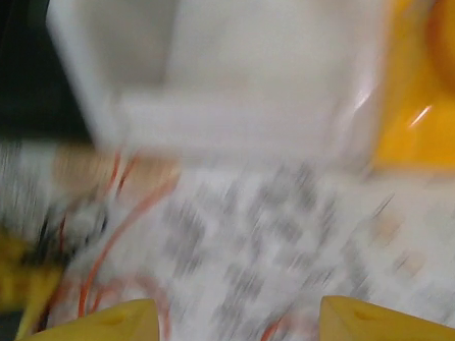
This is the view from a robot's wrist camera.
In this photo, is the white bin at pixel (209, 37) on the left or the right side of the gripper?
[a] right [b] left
b
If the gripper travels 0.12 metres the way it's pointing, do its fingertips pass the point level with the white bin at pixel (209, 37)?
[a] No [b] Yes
a
